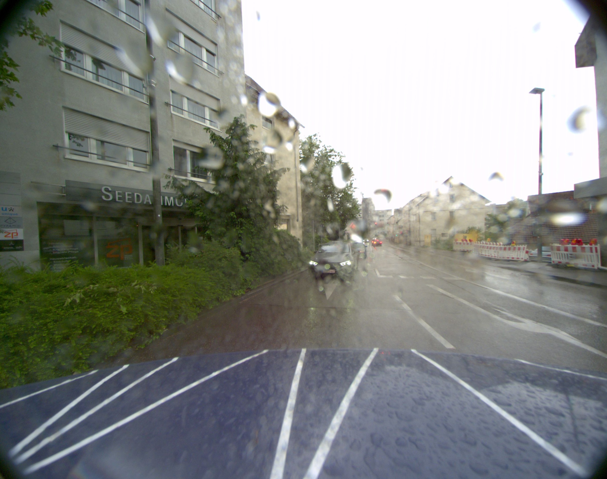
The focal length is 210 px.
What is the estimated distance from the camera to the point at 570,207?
3354cm

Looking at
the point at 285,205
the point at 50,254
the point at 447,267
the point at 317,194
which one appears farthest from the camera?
the point at 447,267

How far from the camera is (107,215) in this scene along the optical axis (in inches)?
349

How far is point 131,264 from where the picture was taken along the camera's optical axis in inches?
390

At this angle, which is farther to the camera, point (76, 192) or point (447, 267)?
point (447, 267)

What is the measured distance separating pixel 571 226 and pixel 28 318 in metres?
39.2

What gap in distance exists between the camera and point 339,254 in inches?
395

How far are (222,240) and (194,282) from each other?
1.98m

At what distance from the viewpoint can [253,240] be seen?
706cm

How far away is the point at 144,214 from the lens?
9.83 metres

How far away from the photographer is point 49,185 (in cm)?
625

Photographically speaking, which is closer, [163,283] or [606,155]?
[163,283]

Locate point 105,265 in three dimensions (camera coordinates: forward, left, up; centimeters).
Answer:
(920, 860, -103)

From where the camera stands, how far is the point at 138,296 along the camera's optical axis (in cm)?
337

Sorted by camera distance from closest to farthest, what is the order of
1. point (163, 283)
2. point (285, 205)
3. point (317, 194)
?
point (163, 283) → point (285, 205) → point (317, 194)

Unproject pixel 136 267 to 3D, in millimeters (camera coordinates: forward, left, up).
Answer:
(10011, 7888, -1223)

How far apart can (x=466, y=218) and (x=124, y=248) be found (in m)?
43.6

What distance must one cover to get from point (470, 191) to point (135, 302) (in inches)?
1752

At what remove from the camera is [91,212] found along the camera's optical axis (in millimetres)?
8491

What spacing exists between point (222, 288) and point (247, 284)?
2.98 ft

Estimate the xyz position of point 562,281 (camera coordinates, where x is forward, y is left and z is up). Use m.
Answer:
(7.93, -9.60, -1.48)

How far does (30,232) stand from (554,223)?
41.6 m

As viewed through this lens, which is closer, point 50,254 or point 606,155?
point 50,254
